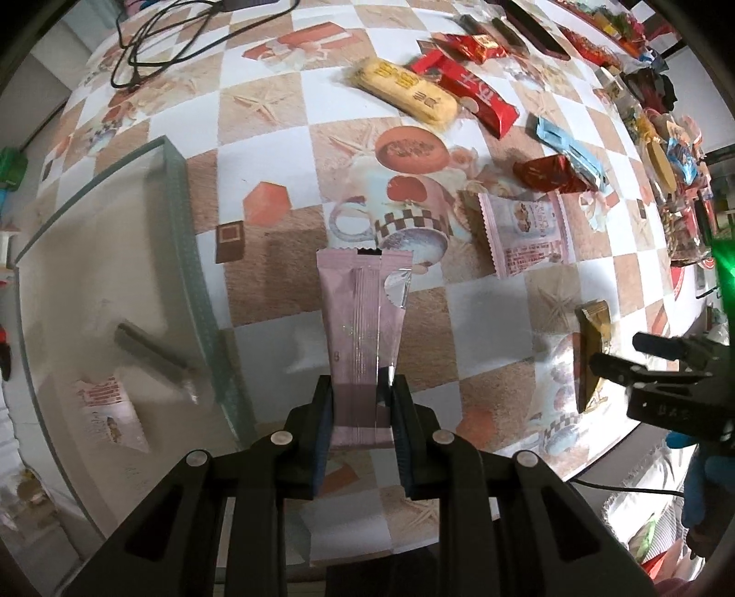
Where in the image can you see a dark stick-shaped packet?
(152,353)

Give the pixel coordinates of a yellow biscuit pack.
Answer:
[404,90]

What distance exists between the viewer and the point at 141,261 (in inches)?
6.50

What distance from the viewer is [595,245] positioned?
0.650 ft

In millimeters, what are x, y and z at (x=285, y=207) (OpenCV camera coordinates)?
(-51, -70, 171)

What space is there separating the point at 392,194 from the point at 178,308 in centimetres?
16.9

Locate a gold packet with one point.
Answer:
(592,348)

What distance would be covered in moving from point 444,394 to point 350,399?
10.3 centimetres

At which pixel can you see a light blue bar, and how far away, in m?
(570, 153), 0.184 m

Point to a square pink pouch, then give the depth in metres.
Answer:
(524, 232), 0.182 metres

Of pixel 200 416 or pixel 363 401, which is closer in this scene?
pixel 363 401

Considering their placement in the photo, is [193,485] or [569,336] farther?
[569,336]

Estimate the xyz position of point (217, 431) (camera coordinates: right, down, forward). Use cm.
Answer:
(-10.3, 8.4, 17.1)

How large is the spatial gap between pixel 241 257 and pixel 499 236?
0.581ft

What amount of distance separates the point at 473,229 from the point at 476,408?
0.432ft

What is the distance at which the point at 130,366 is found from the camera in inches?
6.46

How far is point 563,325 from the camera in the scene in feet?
0.66

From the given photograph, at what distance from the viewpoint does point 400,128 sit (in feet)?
0.58

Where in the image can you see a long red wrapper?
[473, 93]

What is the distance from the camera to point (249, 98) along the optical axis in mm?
162

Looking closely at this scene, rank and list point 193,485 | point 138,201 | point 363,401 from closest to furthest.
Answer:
point 193,485 → point 363,401 → point 138,201

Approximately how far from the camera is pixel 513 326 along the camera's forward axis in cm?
19.6

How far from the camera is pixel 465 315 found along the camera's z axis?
0.19 m
